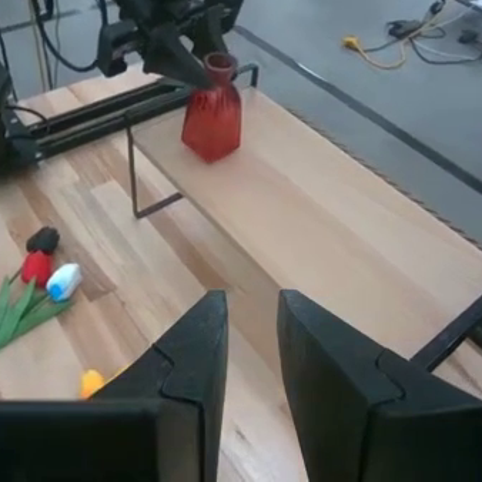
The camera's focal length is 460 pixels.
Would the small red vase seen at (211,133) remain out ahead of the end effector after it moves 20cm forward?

yes

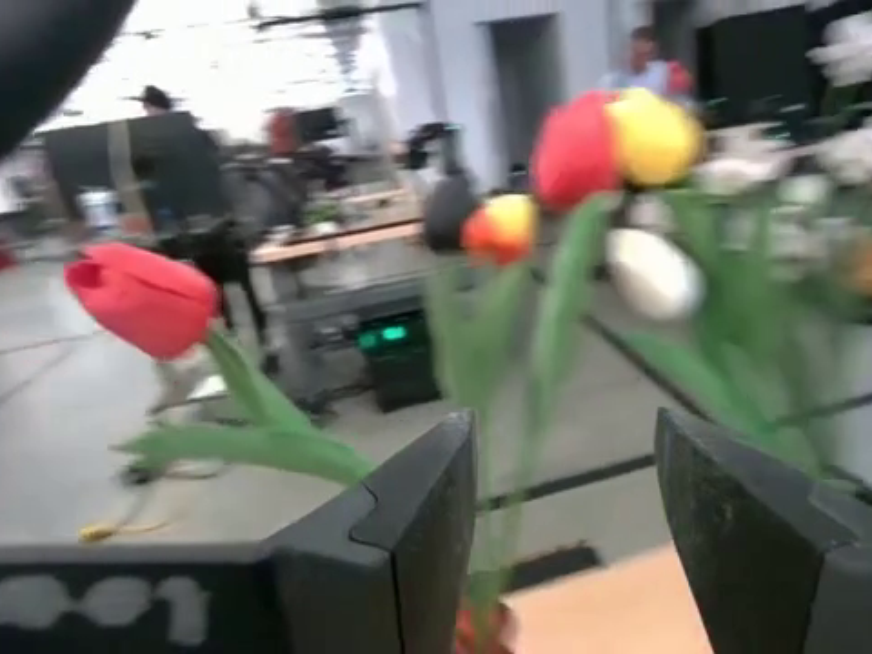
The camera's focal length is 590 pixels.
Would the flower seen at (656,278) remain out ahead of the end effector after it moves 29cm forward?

no

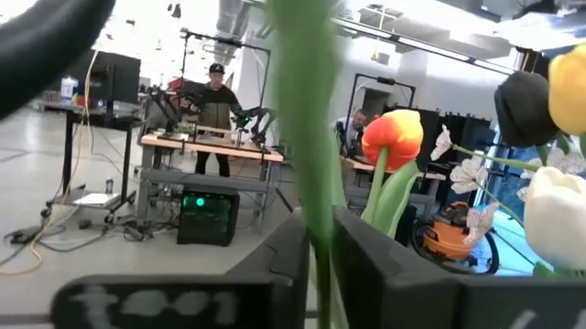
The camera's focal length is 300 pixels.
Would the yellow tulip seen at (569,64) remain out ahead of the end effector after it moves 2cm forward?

yes

